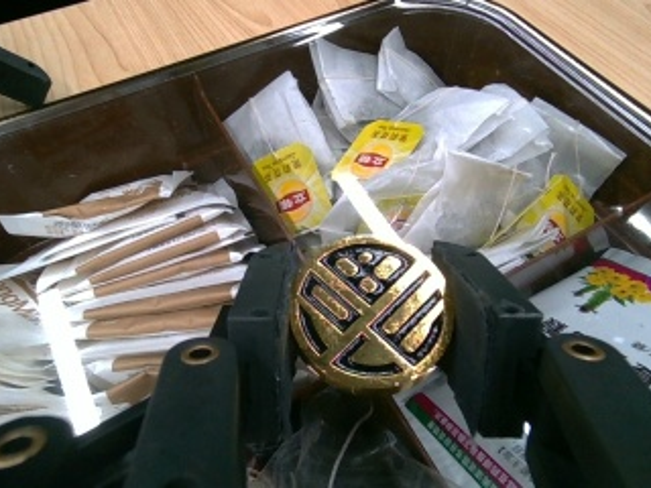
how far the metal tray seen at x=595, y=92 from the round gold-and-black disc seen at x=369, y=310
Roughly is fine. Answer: Around 13 cm
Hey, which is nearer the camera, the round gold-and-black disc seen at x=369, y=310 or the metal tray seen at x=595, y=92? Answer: The round gold-and-black disc
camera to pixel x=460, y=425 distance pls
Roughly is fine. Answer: Around 12 cm
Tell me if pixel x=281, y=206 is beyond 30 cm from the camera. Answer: No
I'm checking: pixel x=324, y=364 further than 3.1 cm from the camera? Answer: Yes
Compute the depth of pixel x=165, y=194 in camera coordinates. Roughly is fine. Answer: Around 16 cm
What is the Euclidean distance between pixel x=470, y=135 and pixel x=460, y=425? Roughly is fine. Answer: Around 10 cm
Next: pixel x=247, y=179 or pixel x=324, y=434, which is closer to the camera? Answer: Pixel x=324, y=434
